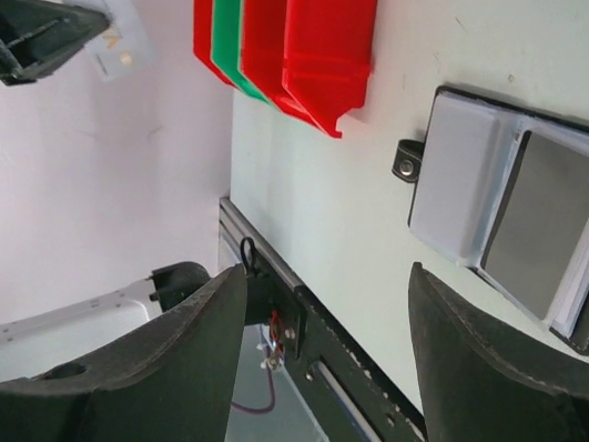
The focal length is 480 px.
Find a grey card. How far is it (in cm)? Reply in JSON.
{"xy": [557, 178], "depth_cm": 23.2}
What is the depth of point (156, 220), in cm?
84.3
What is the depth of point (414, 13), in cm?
34.3
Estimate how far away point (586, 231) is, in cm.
21.9
